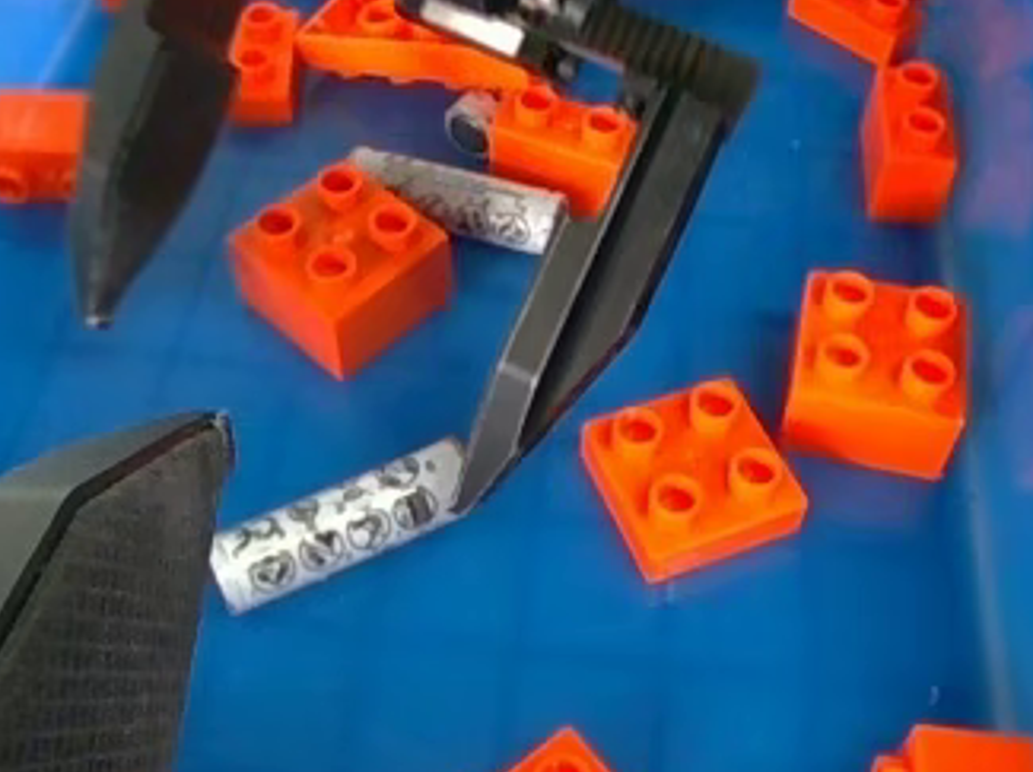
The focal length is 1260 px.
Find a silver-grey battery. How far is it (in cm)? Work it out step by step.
Pixel: (389, 506)
Edges: (329, 490), (358, 560)
Apparent size = √((358 − 329)² + (560 − 490)²) = 76 px
True size ≈ 1.3 cm
Depth = focal length × true size / apparent size = 1260 × 1.3 / 76 = 21.6 cm
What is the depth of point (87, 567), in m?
0.07
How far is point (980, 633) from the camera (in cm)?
20.5
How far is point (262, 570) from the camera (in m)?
0.21
